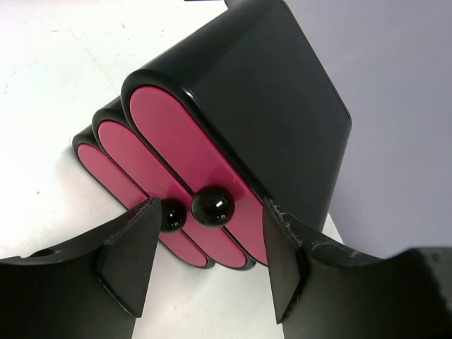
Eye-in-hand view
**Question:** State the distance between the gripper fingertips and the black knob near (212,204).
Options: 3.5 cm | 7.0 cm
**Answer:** 3.5 cm

